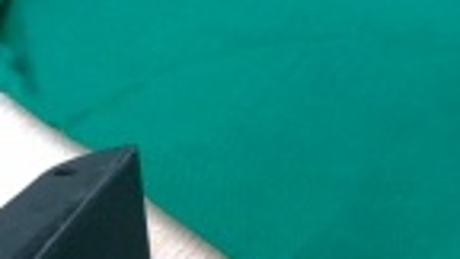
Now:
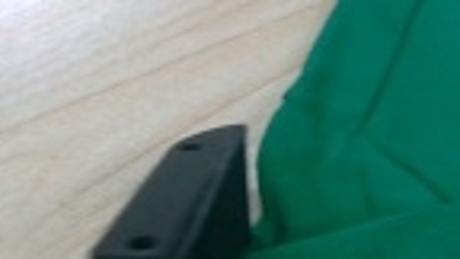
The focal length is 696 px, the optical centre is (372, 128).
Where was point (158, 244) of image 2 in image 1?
on the gripper
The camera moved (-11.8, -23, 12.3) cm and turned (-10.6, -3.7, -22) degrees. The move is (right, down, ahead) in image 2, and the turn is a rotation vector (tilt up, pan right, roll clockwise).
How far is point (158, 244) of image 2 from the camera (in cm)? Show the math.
Match in image 1: it moves with the camera, so can't triangulate
Depth by eye ≈ 6.7 cm
